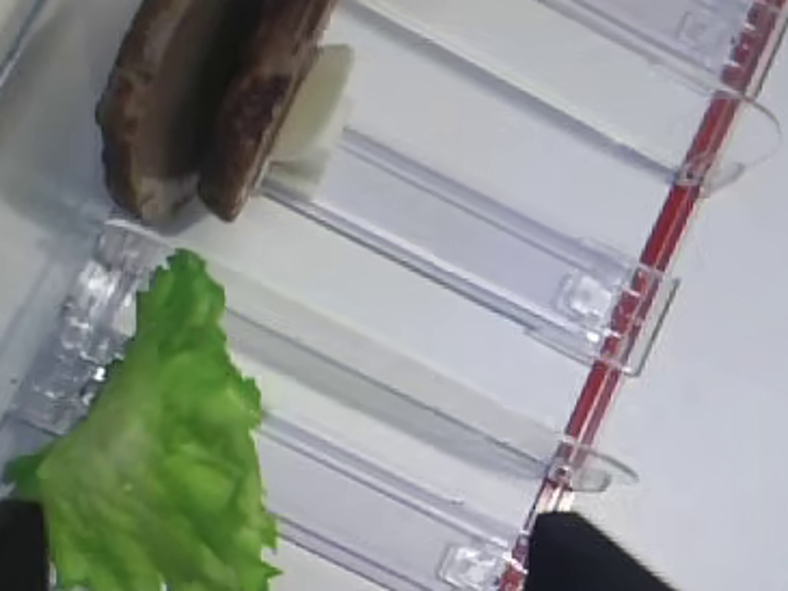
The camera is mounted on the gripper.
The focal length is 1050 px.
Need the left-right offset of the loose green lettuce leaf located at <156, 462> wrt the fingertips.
Left: 0.036 m.
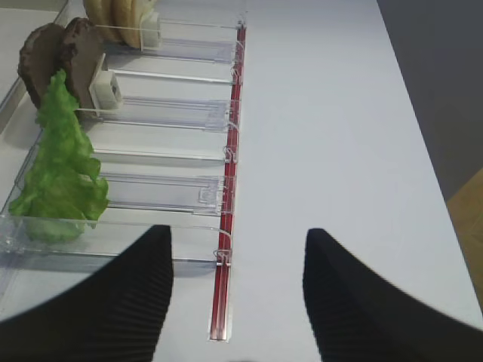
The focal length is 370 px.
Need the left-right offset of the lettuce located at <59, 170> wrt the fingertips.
Left: 0.131 m.
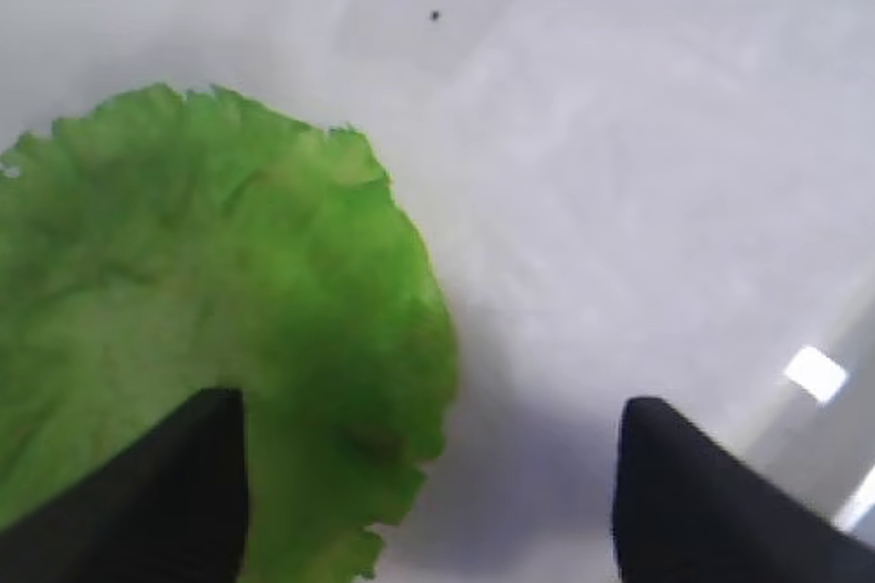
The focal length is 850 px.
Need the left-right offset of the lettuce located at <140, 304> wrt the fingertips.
Left: 0.061 m.
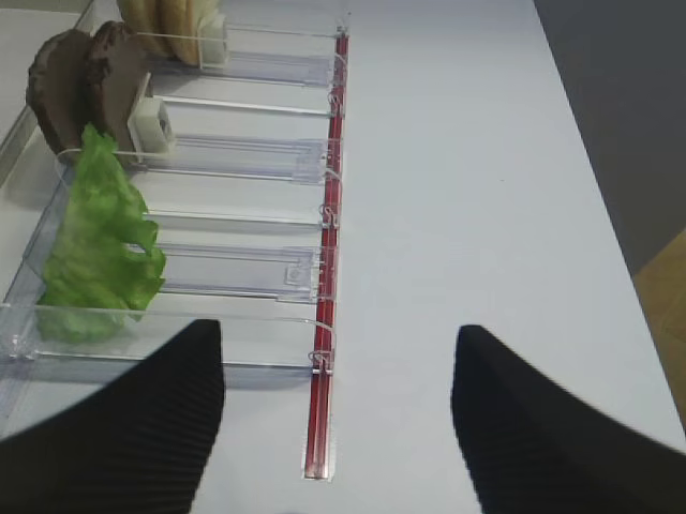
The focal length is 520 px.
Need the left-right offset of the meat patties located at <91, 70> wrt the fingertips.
Left: 0.147 m.
